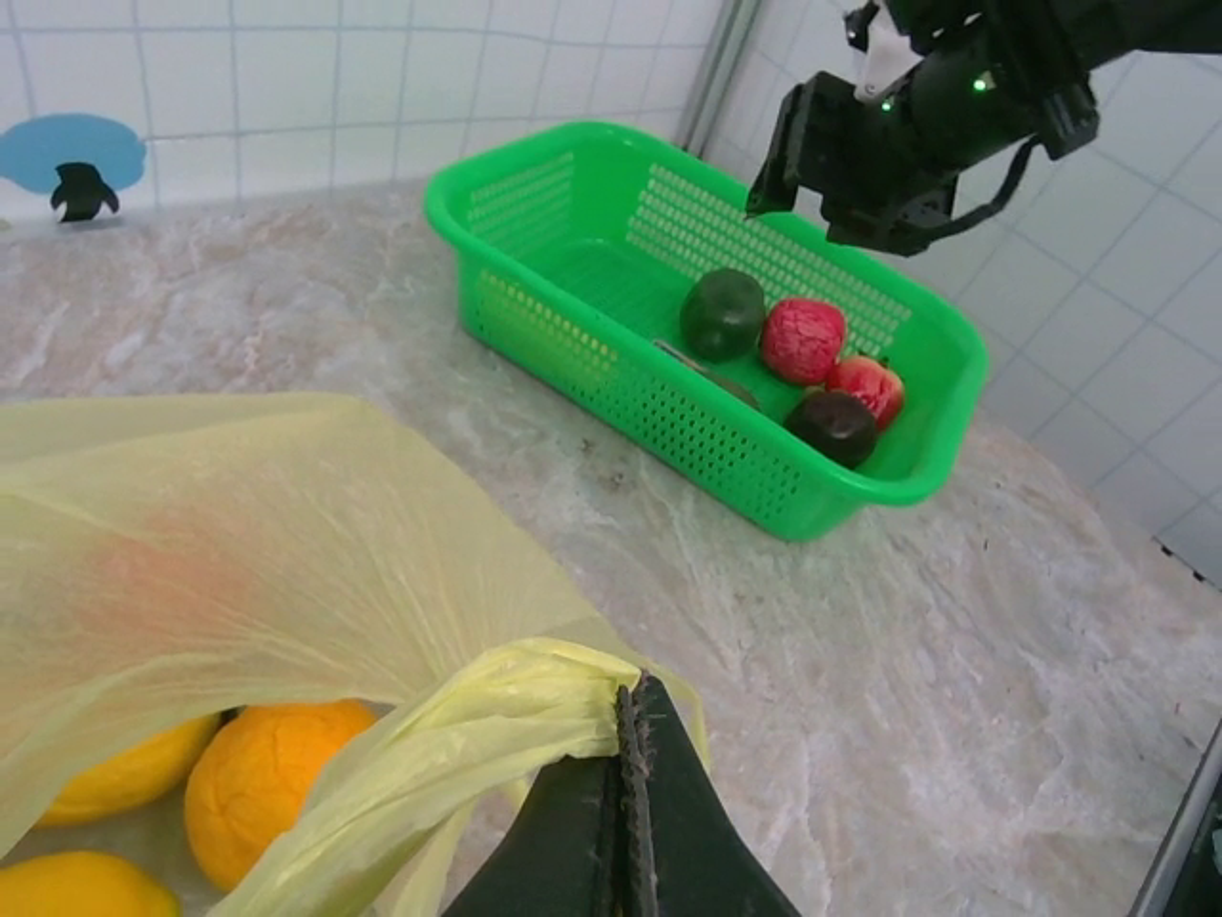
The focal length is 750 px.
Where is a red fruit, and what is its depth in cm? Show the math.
Position in the image: (804, 329)
Edge pixels: (784, 378), (818, 302)
Apparent size = √((818 - 784)² + (378 - 302)²) = 83 px
Actual size ≈ 6.2 cm
Depth = focal length · actual size / apparent size = 750 · 6.2 / 83 = 56.0 cm
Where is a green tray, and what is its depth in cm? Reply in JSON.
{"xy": [583, 228], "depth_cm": 65.5}
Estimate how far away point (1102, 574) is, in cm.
56.7
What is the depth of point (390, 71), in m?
0.62
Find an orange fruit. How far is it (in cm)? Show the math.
Position in the image: (252, 778)
Edge pixels: (195, 854), (314, 705)
Apparent size = √((314 - 195)² + (854 - 705)²) = 191 px
Actual size ≈ 6.3 cm
Depth = focal length · actual size / apparent size = 750 · 6.3 / 191 = 24.7 cm
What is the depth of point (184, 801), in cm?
26.9
